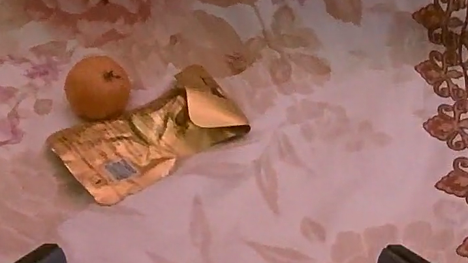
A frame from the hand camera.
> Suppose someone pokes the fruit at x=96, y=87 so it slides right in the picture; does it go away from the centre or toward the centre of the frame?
toward the centre
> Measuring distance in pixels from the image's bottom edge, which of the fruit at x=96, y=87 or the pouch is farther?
the fruit
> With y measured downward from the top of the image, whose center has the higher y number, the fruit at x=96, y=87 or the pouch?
the pouch
